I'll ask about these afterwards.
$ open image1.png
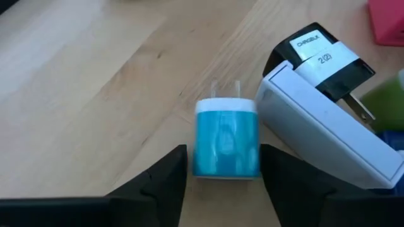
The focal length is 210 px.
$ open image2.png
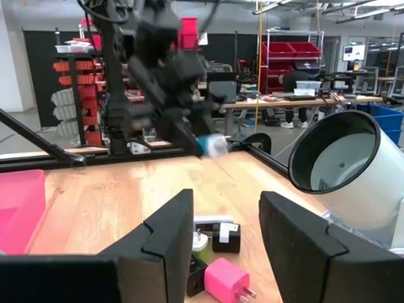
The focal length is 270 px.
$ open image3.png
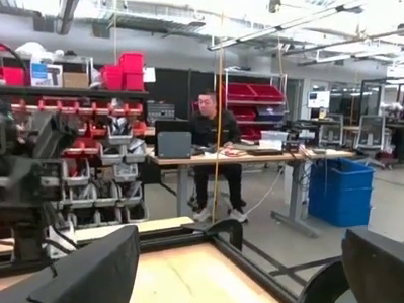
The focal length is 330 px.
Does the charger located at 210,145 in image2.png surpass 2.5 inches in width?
no
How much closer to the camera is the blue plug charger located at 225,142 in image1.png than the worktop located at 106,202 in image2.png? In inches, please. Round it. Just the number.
17
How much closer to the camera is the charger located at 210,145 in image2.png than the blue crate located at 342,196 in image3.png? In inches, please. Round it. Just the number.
102
